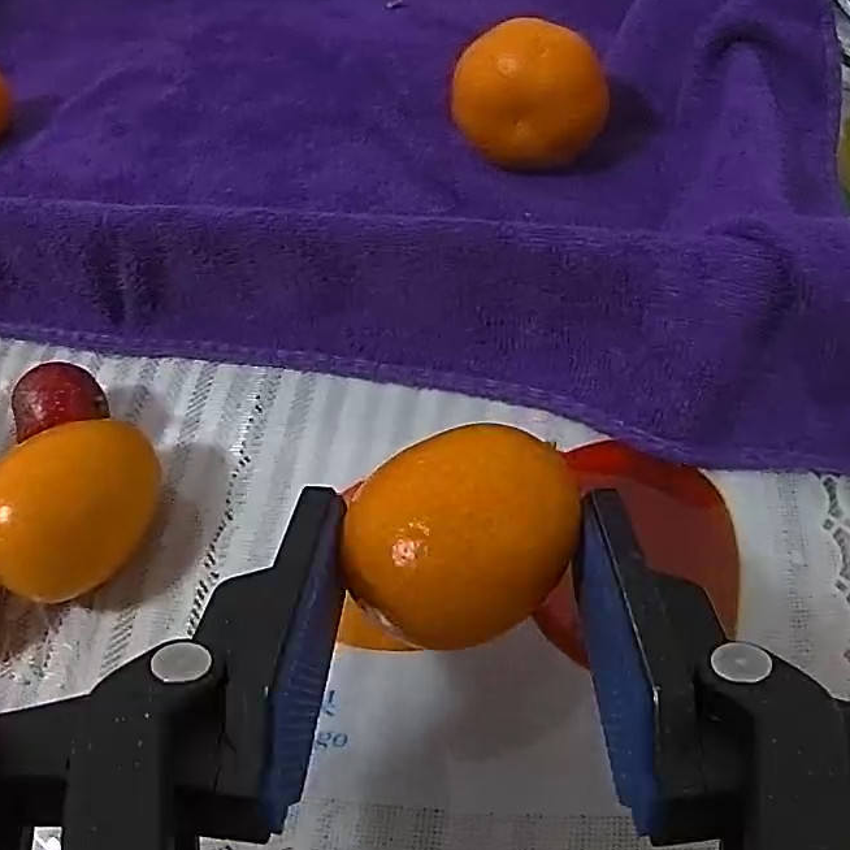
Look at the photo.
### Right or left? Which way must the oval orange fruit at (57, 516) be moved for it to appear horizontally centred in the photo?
Right.

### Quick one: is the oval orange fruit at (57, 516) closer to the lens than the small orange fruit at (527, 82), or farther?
Closer.

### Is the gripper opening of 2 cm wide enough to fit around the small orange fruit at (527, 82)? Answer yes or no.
No.

